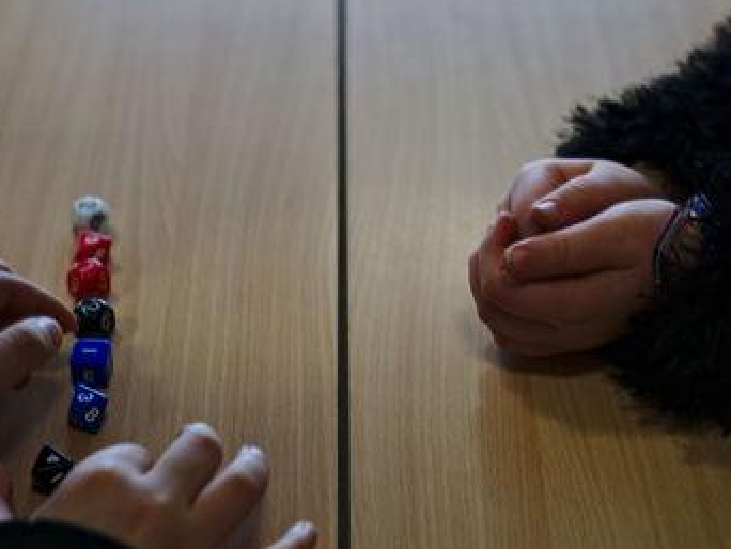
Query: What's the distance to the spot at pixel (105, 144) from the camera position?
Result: about 69.6 cm
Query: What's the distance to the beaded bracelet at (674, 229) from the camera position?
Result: about 59.0 cm
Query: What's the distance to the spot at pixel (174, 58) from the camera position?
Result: about 76.0 cm
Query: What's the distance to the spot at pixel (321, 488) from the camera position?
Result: about 54.8 cm
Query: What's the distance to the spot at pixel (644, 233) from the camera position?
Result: about 59.1 cm
